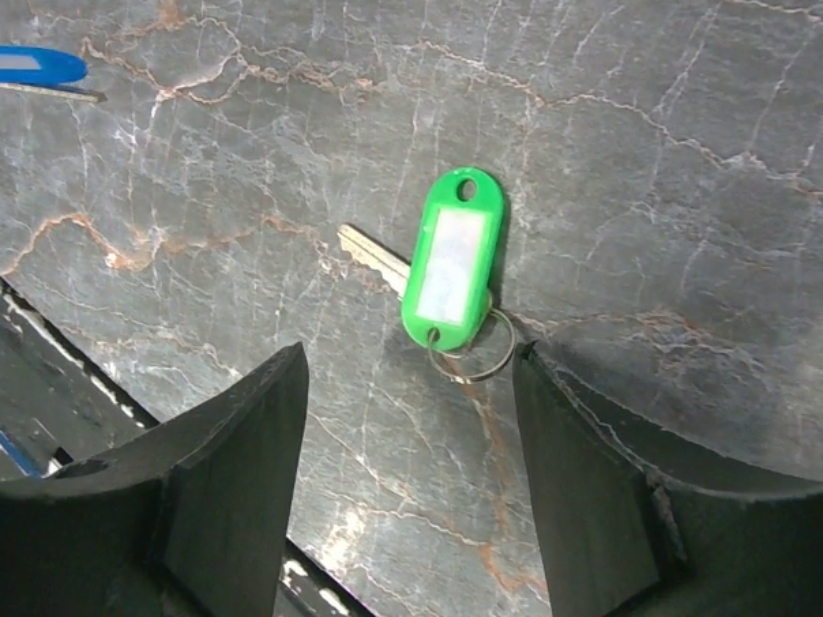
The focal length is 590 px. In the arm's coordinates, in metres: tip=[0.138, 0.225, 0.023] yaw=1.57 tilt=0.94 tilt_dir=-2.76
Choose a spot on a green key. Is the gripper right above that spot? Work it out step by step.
Green key: pixel (446, 307)
Where the gripper would land: (431, 351)
Error right in the image ≈ 0.006 m
Error up in the image ≈ 0.012 m
Image right, in the arm's axes = (cos(yaw), sin(yaw)) = (cos(1.57), sin(1.57)) = (0.001, 1.000)
Image up, in the arm's axes = (-sin(yaw), cos(yaw)) = (-1.000, 0.001)
Move = error right · image right + error up · image up = 0.006 · (0.001, 1.000) + 0.012 · (-1.000, 0.001) = (-0.012, 0.006) m
Goal = tip + move = (0.138, 0.225) + (-0.012, 0.006) = (0.126, 0.231) m
Distance to move = √((-0.012)² + 0.006²) = 0.013 m
Lined up (within 0.02 m)? 0.013 < 0.02, so yes
